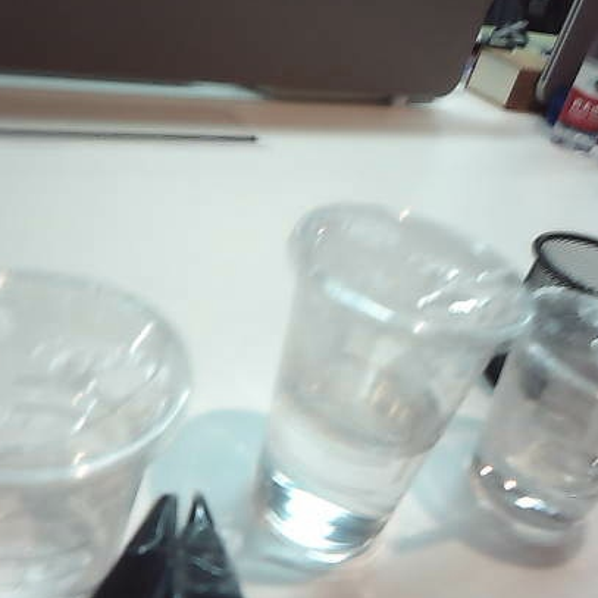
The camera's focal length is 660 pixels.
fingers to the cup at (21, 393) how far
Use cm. approx 11 cm
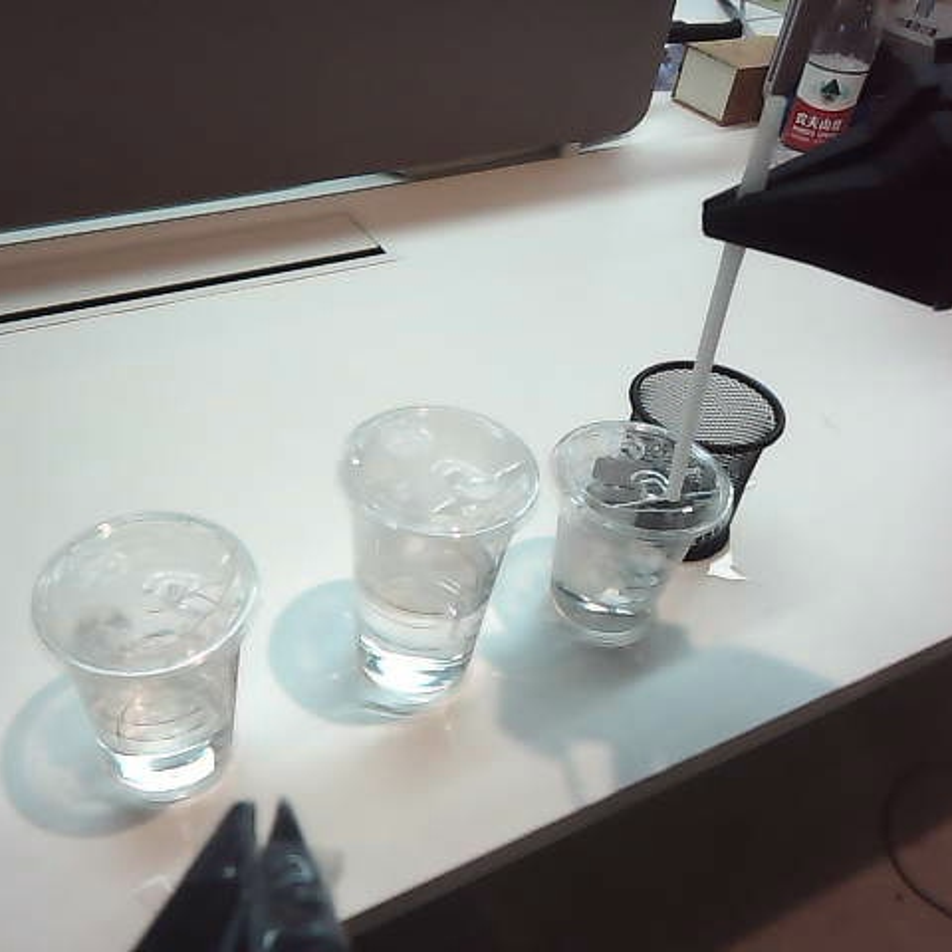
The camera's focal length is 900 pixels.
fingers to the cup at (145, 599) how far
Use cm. approx 30 cm
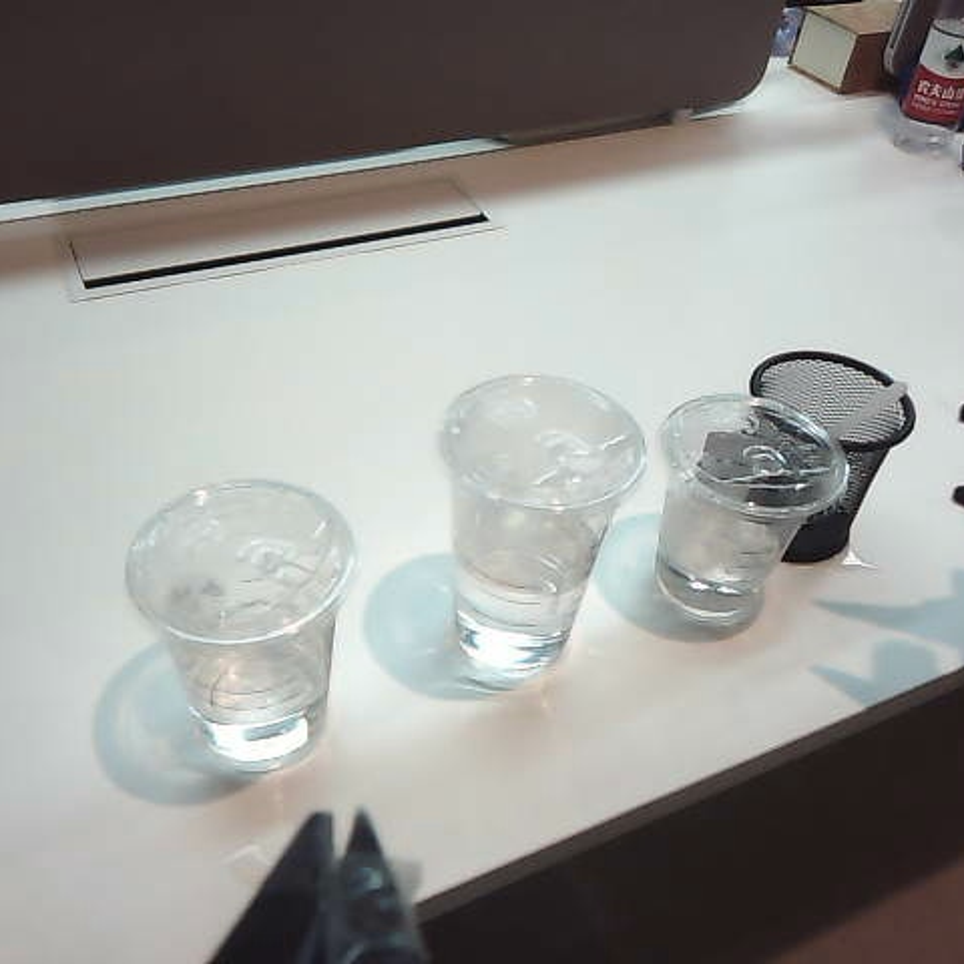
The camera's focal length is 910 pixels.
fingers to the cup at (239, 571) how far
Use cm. approx 30 cm
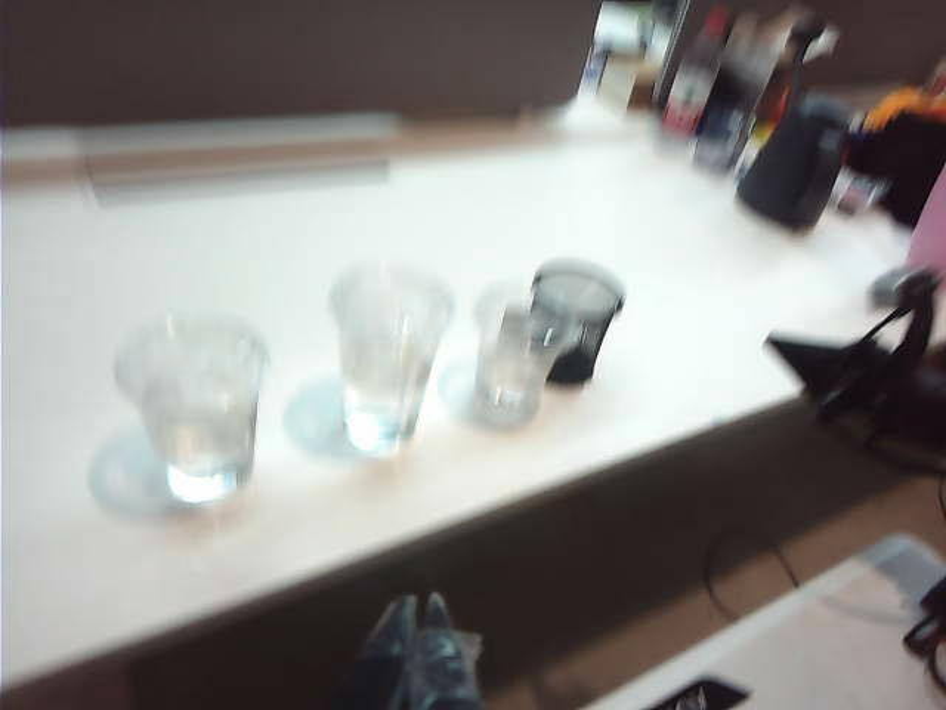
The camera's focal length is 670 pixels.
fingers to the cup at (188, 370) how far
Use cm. approx 40 cm
